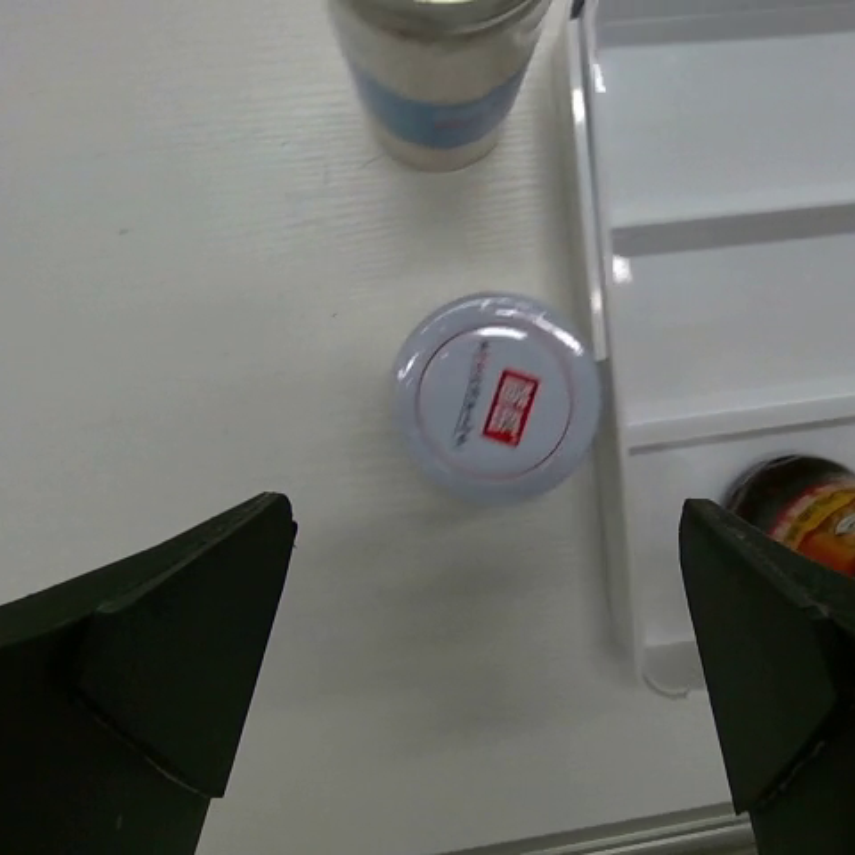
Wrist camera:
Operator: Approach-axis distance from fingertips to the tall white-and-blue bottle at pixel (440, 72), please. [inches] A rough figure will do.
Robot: Approx. 4 in
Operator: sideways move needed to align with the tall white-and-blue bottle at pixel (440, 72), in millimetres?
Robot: 11 mm left
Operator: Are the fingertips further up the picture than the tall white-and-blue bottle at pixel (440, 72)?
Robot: No
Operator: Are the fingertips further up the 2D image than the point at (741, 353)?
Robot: No
